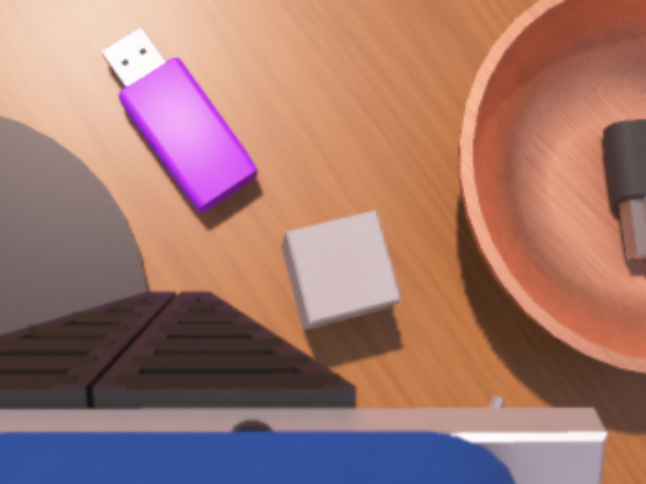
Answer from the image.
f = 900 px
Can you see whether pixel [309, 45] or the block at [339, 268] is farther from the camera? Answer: Pixel [309, 45]
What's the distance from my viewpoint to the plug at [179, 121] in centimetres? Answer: 22.4 cm
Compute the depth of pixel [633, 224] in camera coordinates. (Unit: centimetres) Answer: 22.9 cm
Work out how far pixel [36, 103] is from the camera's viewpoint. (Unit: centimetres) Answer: 23.2 cm
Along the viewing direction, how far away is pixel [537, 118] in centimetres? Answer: 23.9 cm
